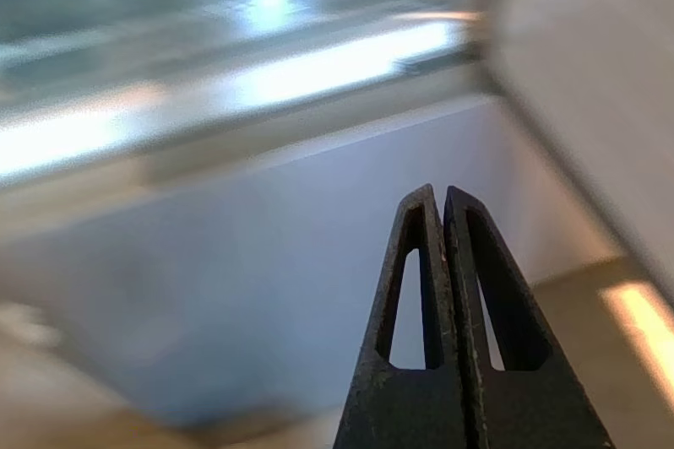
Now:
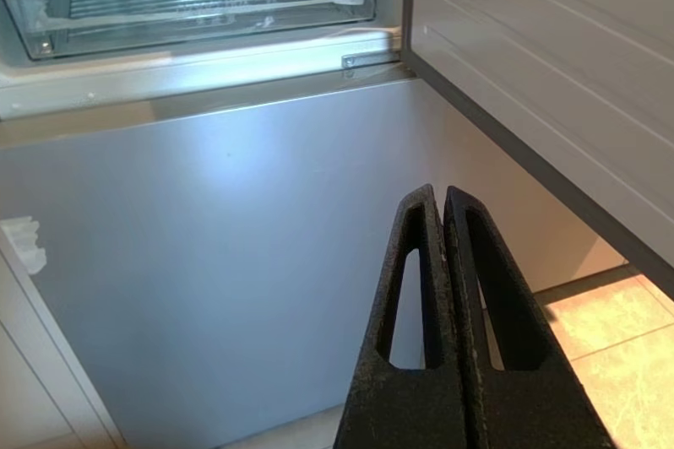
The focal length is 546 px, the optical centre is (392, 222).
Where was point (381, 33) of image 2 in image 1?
[449, 22]
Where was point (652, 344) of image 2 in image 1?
out of view
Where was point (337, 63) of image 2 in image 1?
[388, 69]
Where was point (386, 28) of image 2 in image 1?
[455, 13]
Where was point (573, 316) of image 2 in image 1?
hidden
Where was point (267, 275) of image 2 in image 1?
[310, 304]
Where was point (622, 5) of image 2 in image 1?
out of view
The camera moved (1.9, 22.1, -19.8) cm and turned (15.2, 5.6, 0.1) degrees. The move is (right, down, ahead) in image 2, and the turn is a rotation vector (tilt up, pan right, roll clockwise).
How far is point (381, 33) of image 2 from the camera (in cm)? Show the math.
Match in image 1: (449, 22)
Lens distortion: small
With the camera's turn undone = (449, 22) rotated by (-15.2, -5.6, -0.1) degrees = (393, 176)
Shift in y = 176 - 33 = 143 px
Pixels from centre = 176 - 222 = -46 px
Depth = (focal length * move down - pixels from centre * move ahead) / shift = (546 * 22.1 - (-46) * (-19.8)) / 143 = (12066.6 - 910.8) / 143 = 11155.8 / 143 = 78.0 cm
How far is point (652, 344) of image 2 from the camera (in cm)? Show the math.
Match in image 1: out of view, so can't triangulate
Depth by eye ~ 144.5 cm
